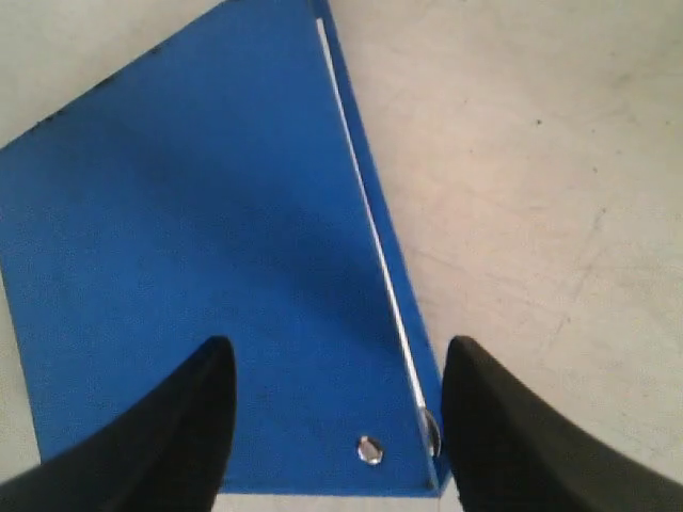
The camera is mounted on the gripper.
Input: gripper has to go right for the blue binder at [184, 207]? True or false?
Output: False
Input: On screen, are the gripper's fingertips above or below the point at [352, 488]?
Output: Above
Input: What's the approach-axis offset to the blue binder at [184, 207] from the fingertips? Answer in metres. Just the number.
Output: 0.070
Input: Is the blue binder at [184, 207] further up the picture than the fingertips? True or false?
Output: True
